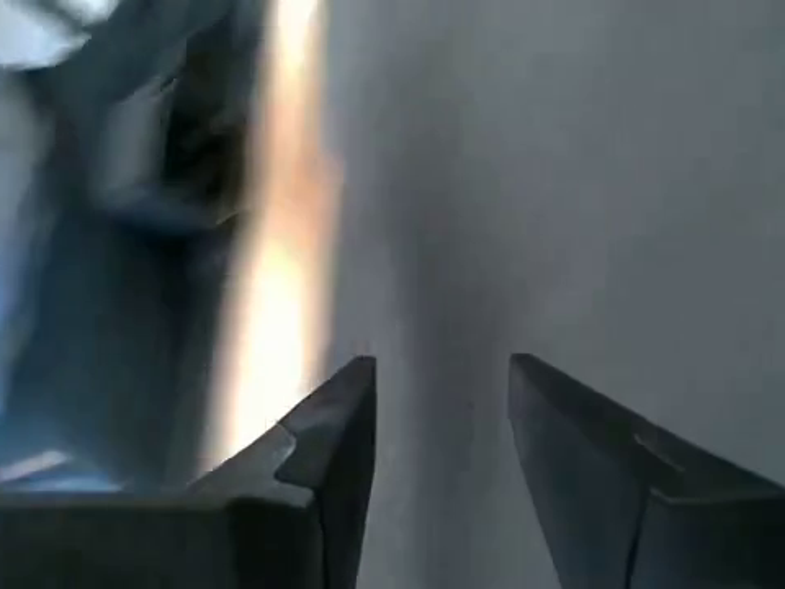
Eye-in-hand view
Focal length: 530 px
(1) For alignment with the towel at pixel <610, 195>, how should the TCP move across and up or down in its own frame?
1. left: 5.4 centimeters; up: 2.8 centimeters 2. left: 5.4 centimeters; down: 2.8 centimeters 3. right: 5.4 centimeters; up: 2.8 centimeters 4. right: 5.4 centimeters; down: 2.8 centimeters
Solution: 3
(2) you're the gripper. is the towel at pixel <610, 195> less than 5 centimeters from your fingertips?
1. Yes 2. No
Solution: 2
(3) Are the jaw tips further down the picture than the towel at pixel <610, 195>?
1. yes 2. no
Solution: 1
